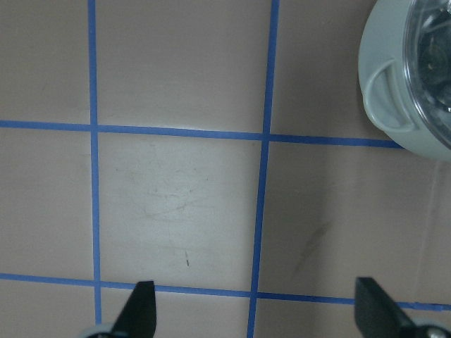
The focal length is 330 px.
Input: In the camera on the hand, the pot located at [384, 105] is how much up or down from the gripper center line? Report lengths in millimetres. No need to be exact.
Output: 105 up
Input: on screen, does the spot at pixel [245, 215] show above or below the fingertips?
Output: above
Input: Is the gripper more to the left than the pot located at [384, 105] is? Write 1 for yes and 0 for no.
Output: 1
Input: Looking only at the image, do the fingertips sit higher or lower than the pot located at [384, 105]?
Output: lower
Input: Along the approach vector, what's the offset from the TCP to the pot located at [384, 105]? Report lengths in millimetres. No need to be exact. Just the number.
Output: 190
